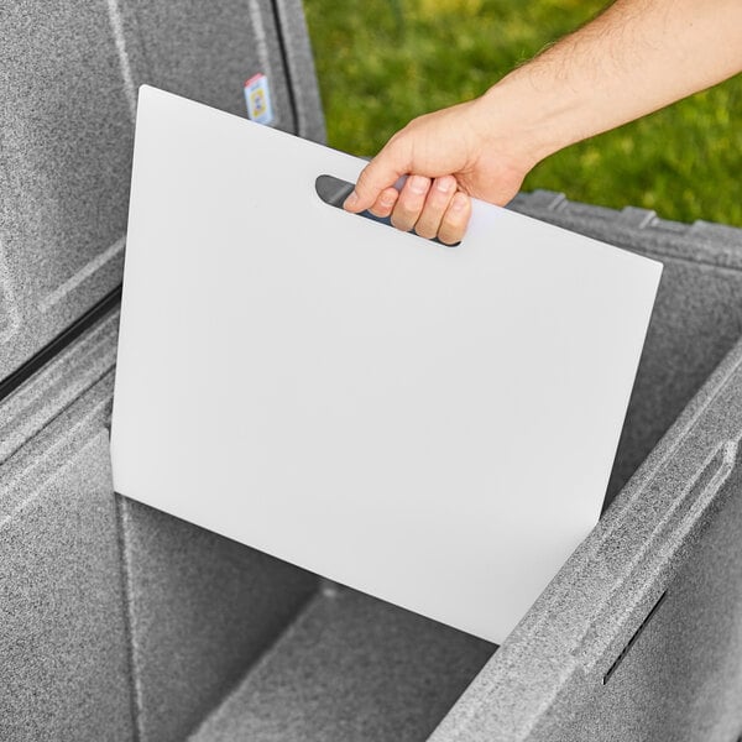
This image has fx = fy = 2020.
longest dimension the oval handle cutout 0.12 metres
